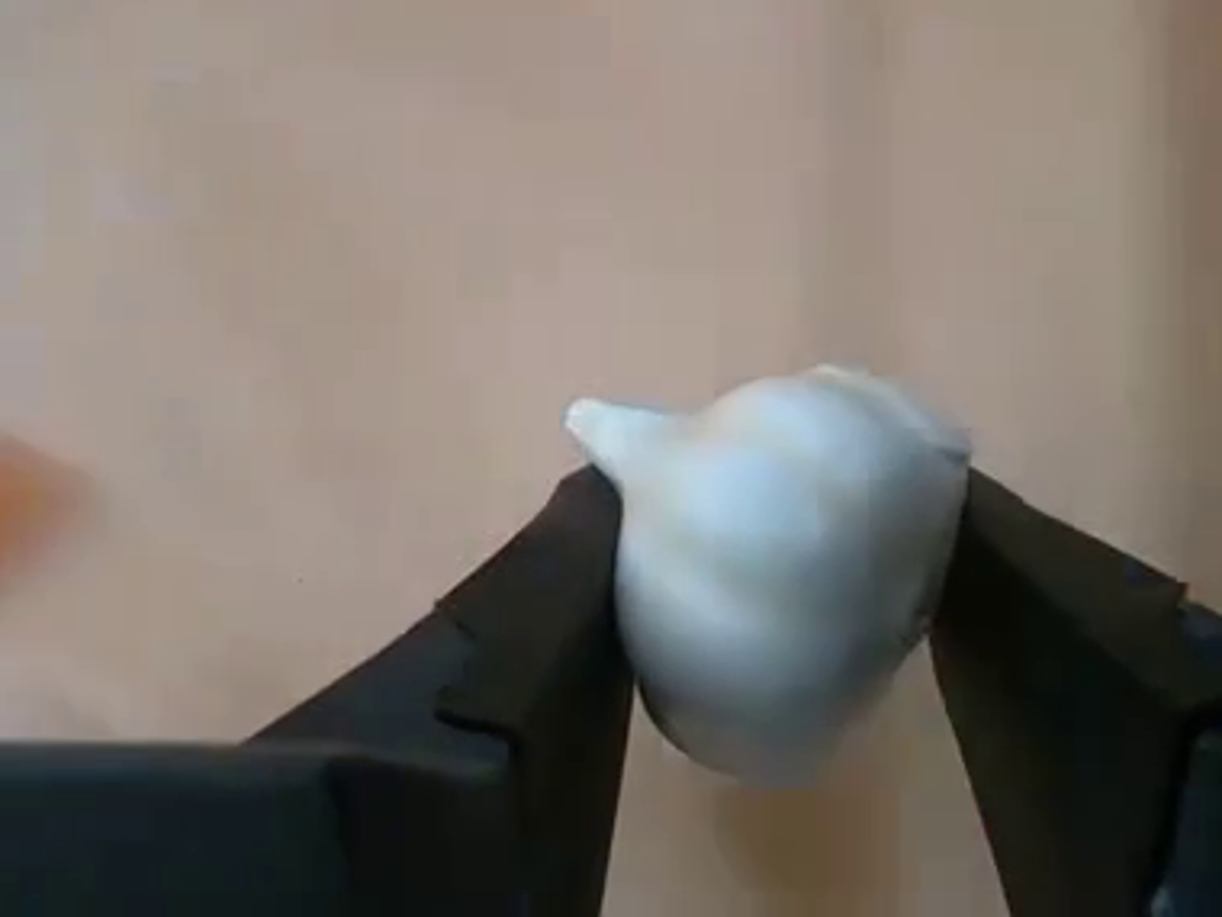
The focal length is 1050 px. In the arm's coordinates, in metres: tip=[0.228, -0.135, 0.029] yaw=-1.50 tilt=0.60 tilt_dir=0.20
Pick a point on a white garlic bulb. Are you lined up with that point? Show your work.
White garlic bulb: pixel (786, 487)
Where the gripper would land, going straight down: (767, 530)
Offset right in the picture ≈ 0.002 m
Offset up in the picture ≈ 0.002 m
Picture right, in the arm's axes = (cos(yaw), sin(yaw)) = (cos(-1.50), sin(-1.50)) = (0.071, -0.997)
Picture up, in the arm's axes = (-sin(yaw), cos(yaw)) = (0.997, 0.071)
Move = offset right × picture right + offset up × picture up = 0.002 × (0.071, -0.997) + 0.002 × (0.997, 0.071) = (0.002, -0.002) m
Goal = tip + move = (0.228, -0.135) + (0.002, -0.002) = (0.230, -0.137) m
Distance to move = √(0.002² + (-0.002)²) = 0.003 m
Lined up (within 0.02 m)? 0.003 < 0.02, so yes
